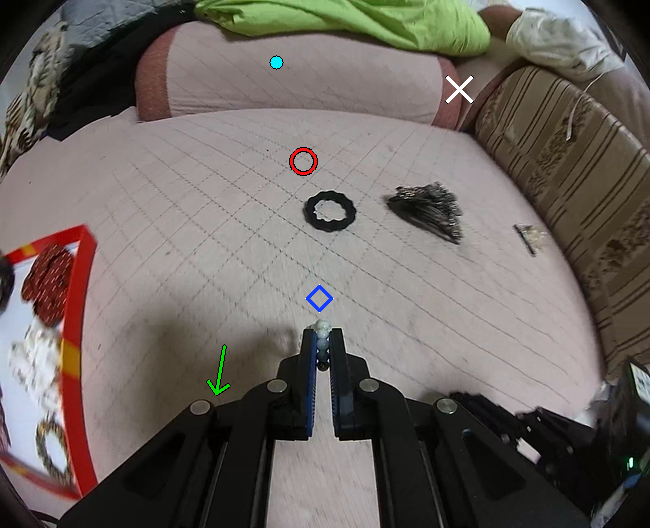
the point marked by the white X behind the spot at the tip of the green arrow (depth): 12.2 in
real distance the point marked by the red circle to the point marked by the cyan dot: 10.7 in
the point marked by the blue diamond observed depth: 8.5 in
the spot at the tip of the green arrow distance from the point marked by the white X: 31.5 in
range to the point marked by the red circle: 12.3 in
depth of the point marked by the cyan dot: 13.9 in
